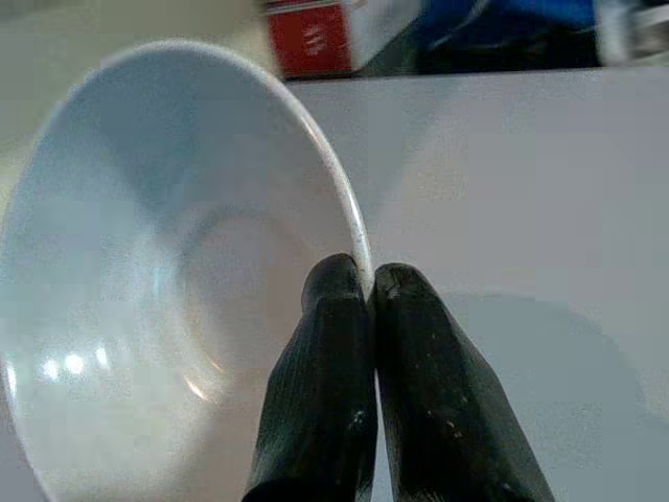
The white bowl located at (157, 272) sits 6.8 in from the camera.
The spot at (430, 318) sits 2.8 in from the camera.
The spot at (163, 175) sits 6.1 in from the camera.
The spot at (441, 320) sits 2.8 in from the camera.
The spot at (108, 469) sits 6.2 in from the camera.
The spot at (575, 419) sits 7.6 in from the camera.
